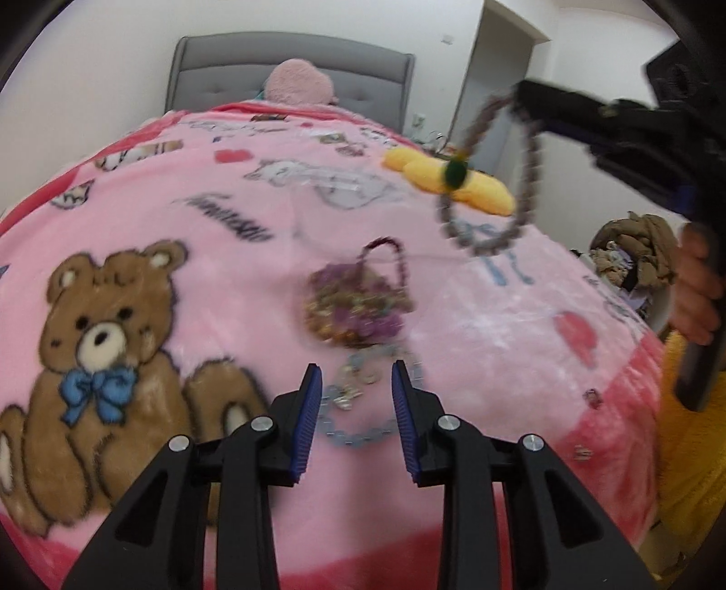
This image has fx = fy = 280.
Estimate the distance between the camera and the surface at <361, 163>. I need it in centimetres. A rough figure will do.
=> roughly 55 cm
Estimate the distance between the camera and the surface at <247, 125>. I need it in centimetres. A rough figure will do.
=> roughly 85 cm
Estimate the distance between the camera and the surface at <382, 229>. I need it in centimetres. A rough figure will do.
=> roughly 30 cm
Estimate the distance between the camera and the surface at <270, 457>. I need it in centimetres. A rough figure will do.
=> roughly 6 cm
Estimate the distance between the camera and the surface at <321, 336>. I need it in centimetres. A rough figure will do.
=> roughly 16 cm
Estimate the distance between the camera and the surface at <262, 154>. I need it in centimetres. A rough figure will do.
=> roughly 49 cm
Let me know the depth of the surface at <363, 376>. I need it in centimetres. A rough figure will do.
=> roughly 15 cm
Give the 3D distance separating the surface at <363, 376> and the surface at <361, 163>. I need it in centimetres. A rough figure will do.
=> roughly 53 cm
